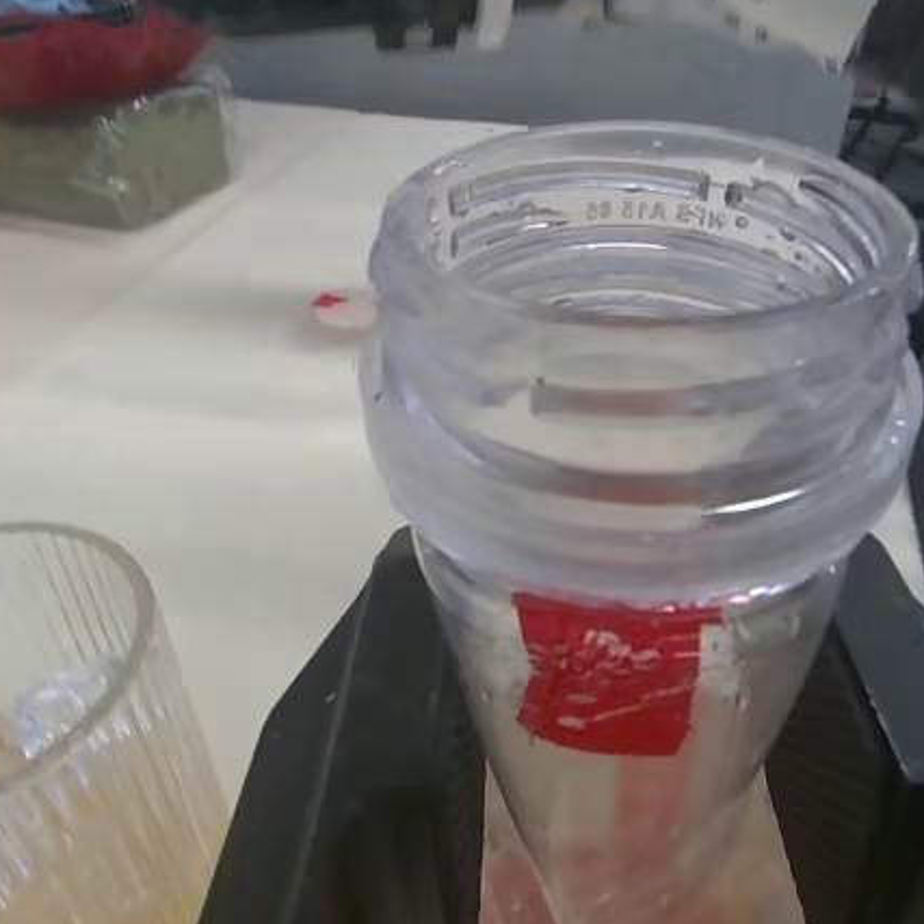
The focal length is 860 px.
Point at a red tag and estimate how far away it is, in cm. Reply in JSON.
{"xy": [611, 687], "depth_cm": 5.8}
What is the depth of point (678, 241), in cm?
7.2
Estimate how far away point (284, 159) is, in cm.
60.8
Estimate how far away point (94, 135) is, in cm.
47.8
